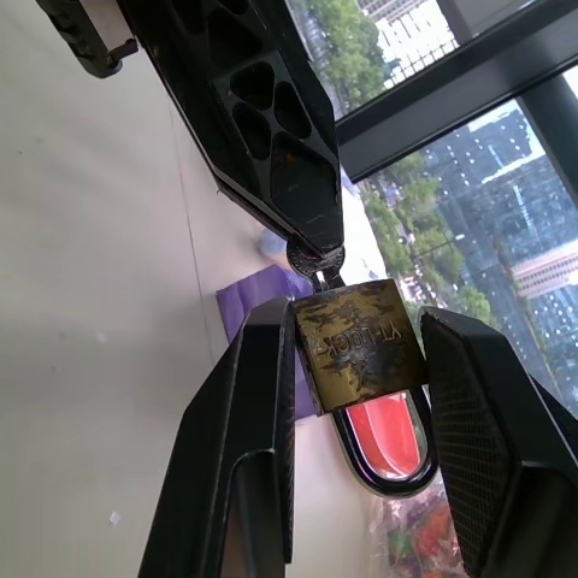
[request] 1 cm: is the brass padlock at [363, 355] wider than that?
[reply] Yes
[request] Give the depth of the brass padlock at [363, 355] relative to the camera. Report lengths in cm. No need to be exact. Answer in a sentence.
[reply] The distance between the lens and the brass padlock at [363, 355] is 10 cm.
